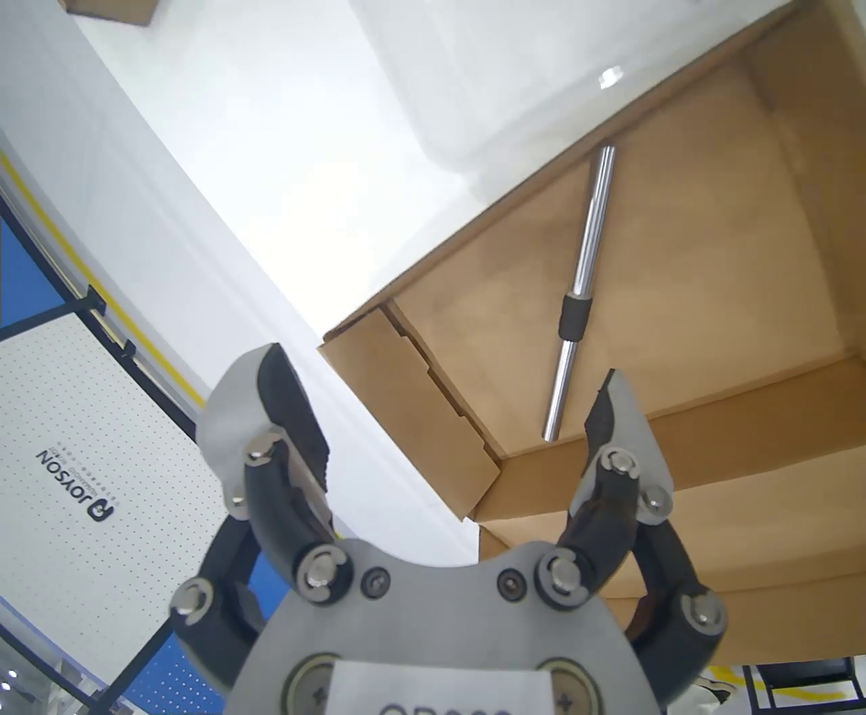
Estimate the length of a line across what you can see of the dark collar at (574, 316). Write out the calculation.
Actual size ≈ 3.1 cm
Edges: (570, 340), (578, 296)
Size in pixels = √((578 - 570)² + (340 - 296)²) = 45 px
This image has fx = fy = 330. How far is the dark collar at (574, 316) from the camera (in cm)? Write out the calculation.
Depth = focal length × actual size / size in pixels = 330 × 3.1 / 45 = 22.7 cm
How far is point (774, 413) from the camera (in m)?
0.185
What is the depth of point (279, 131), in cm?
24.7
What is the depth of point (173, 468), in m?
1.380
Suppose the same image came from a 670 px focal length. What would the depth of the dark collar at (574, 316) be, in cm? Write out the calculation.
Depth = focal length × actual size / size in pixels = 670 × 3.1 / 45 = 46.2 cm
